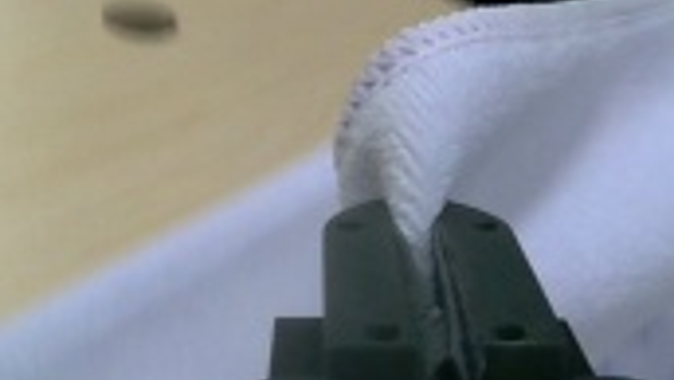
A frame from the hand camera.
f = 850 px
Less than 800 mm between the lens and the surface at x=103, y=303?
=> yes
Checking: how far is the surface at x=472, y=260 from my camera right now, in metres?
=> Roughly 0.092 m from the viewpoint.
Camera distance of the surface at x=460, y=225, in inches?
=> Estimated at 4.1 in.
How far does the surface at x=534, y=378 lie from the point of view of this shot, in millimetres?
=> That's 76 mm.
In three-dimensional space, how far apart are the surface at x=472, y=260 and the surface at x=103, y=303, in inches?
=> Roughly 11.1 in in a straight line.
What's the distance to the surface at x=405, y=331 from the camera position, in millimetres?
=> Around 79 mm.
